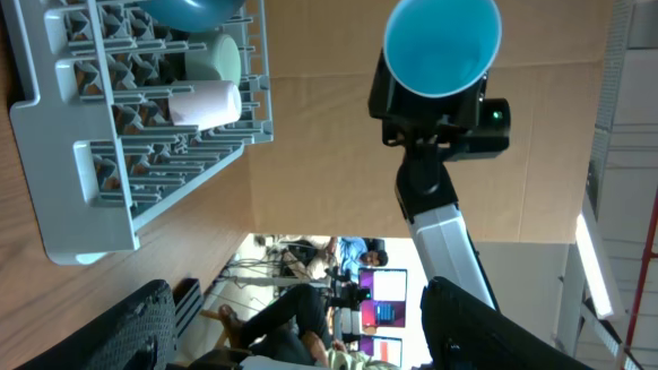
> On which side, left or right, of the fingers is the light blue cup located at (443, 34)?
With the gripper as reference, the light blue cup located at (443, 34) sits to the right.
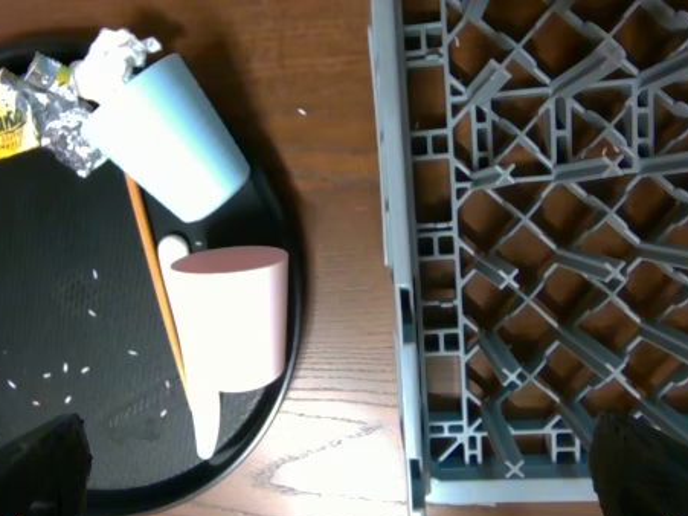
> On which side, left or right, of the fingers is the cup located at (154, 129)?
With the gripper as reference, the cup located at (154, 129) sits to the left.
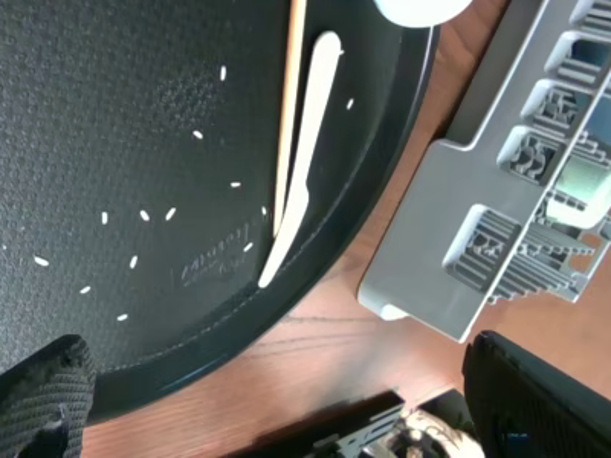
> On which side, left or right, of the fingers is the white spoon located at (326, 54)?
With the gripper as reference, the white spoon located at (326, 54) sits to the right.
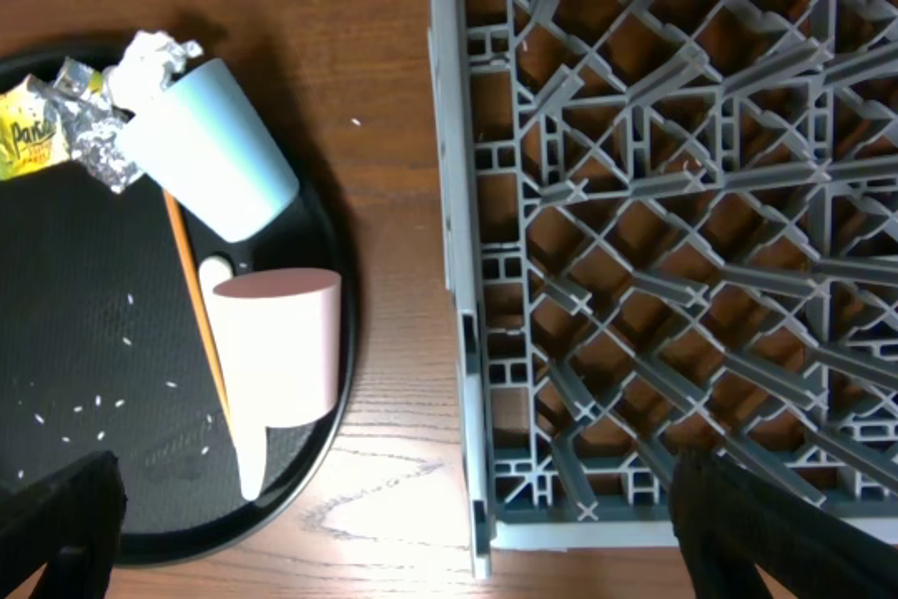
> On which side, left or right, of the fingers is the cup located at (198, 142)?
With the gripper as reference, the cup located at (198, 142) sits to the left.
